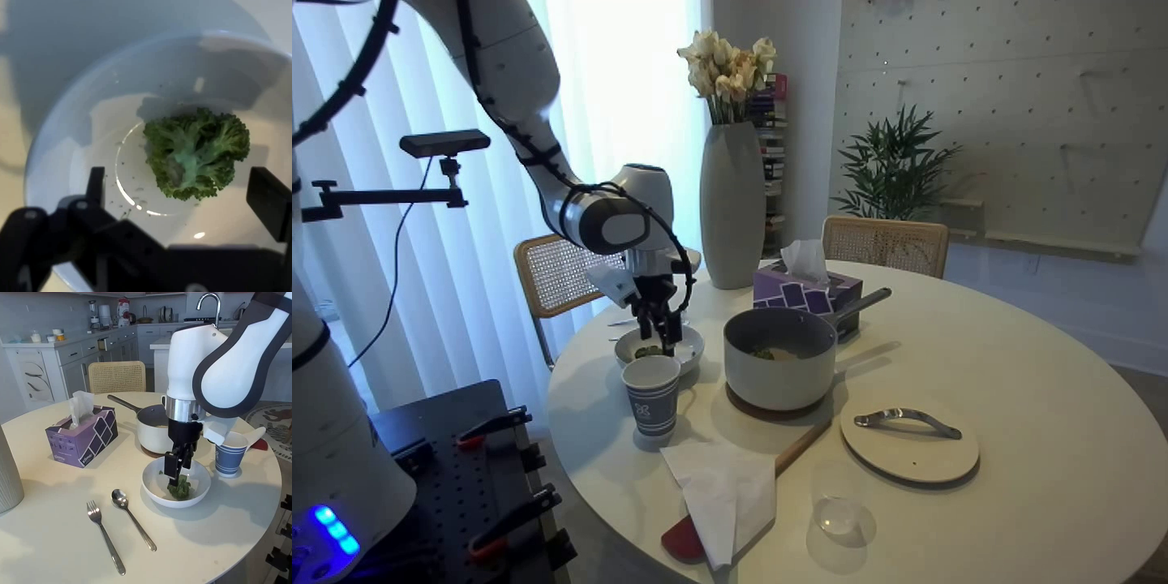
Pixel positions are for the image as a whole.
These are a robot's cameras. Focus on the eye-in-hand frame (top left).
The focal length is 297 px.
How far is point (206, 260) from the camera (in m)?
0.090
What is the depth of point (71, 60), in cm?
18.8
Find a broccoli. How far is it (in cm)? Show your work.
Location: (195, 154)
Opposite edges: (150, 167), (249, 141)
Span in the image = √((249 - 150)² + (167 - 141)²) = 102 px
Real span ≈ 6.3 cm
Depth = focal length × real span / span in the image = 297 × 6.3 / 102 = 18.3 cm
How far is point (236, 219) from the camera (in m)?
0.222
